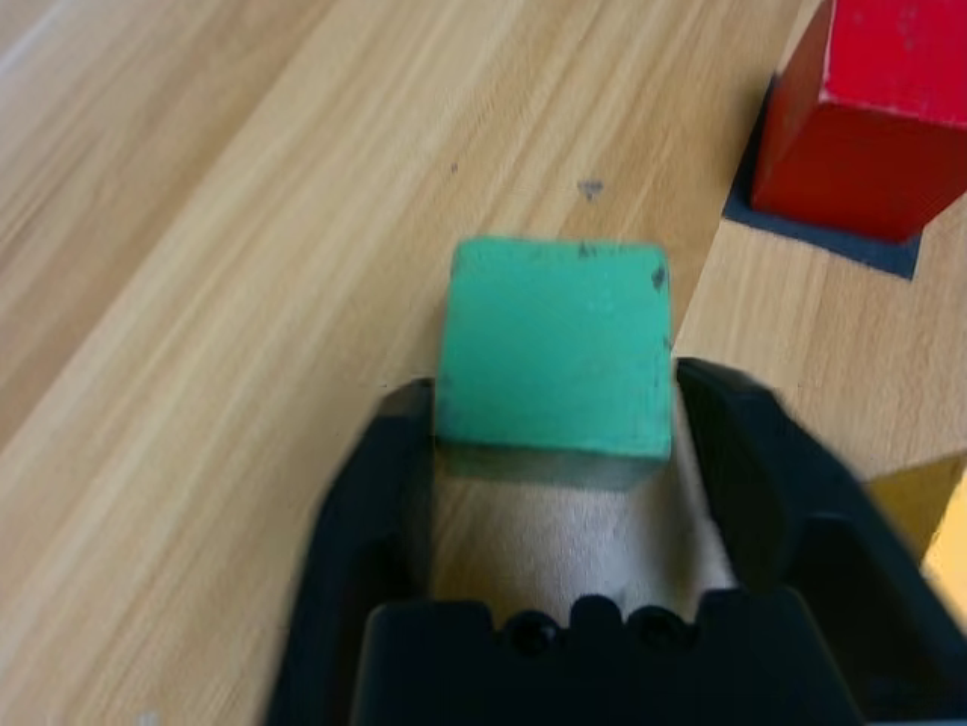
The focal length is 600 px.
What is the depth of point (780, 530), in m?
0.084
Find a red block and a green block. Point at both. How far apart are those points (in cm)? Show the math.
Red block: pixel (865, 139), depth ~ 13.6 cm
Green block: pixel (555, 362), depth ~ 11.4 cm
Gap in the image plane ~ 9.0 cm
Depth gap = 13.6 - 11.4 = 2.2 cm
Straight-line distance = sqrt(gap in the image plane**2 + depth gap**2) = sqrt(9.0**2 + 2.2**2) = 9.3 cm
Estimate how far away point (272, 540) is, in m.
0.141
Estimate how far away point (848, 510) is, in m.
0.080
